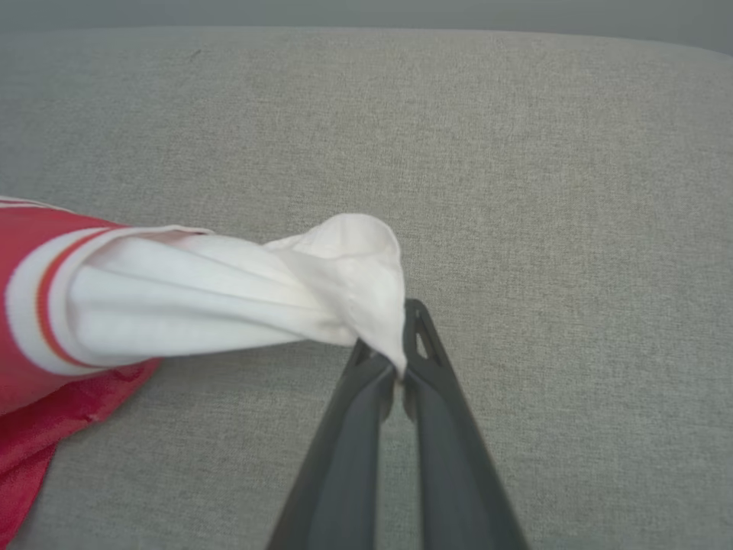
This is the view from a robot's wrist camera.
**Question:** ok so point (90,196) and point (214,435), which one is further away from the camera in this shot
**Answer:** point (90,196)

**Question:** For point (643,360) and point (353,88), which is farther from the camera?
**Answer:** point (353,88)

**Question:** Is it the case that point (376,165) is closer to the camera than point (86,286)? True or false?
**Answer:** false

**Question:** From this vantage point, how far off is point (648,480)? No need to be exact.
**Answer:** around 158 millimetres

